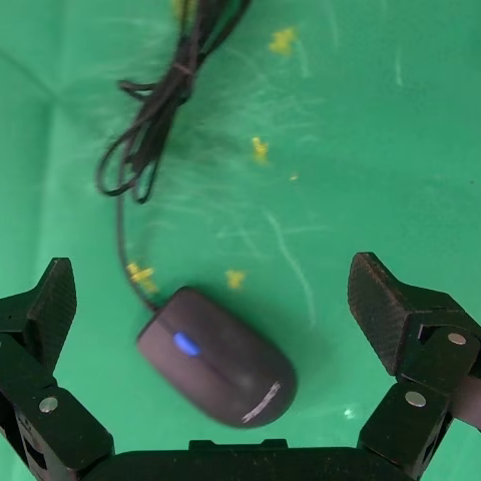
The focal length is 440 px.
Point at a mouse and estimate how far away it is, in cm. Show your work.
Location: (217, 355)
Opposite edges: (189, 401), (249, 326)
Size in pixels = sqrt((249 - 189)^2 + (401 - 326)^2) = 96 px
Real size ≈ 5.7 cm
Depth = focal length * real size / size in pixels = 440 * 5.7 / 96 = 26.1 cm
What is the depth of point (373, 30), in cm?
23.6
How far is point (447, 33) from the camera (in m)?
0.243
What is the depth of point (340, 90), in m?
0.242
